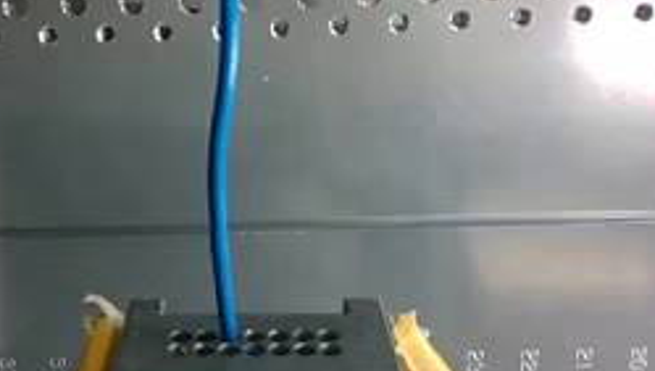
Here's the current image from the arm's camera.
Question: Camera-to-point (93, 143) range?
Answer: 27.7 centimeters

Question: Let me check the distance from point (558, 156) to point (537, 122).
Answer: 1.5 centimeters

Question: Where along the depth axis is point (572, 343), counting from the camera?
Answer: 30.5 centimeters

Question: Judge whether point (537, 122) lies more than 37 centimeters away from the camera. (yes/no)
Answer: No

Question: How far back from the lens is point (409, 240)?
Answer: 29.3 centimeters

